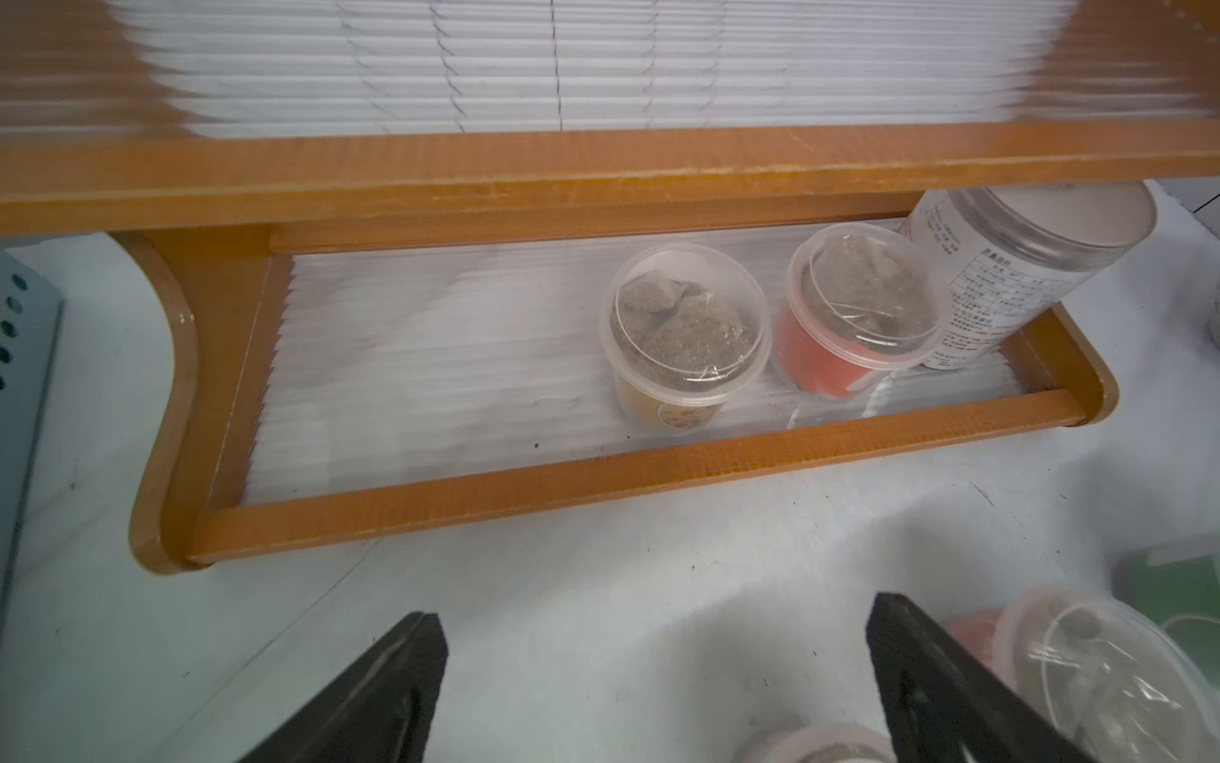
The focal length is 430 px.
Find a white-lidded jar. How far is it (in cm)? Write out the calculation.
Position in the image: (684, 306)
Opposite edges: (607, 357), (768, 310)
Size in pixels = √((768 − 607)² + (357 − 310)²) = 168 px
Real size ≈ 7.5 cm
Depth = focal length × real size / size in pixels = 430 × 7.5 / 168 = 19.2 cm
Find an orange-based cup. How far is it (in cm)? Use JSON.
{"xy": [866, 311], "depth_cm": 19.9}
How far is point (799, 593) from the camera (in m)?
0.213
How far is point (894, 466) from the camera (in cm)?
24.8
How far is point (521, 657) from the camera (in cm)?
19.1
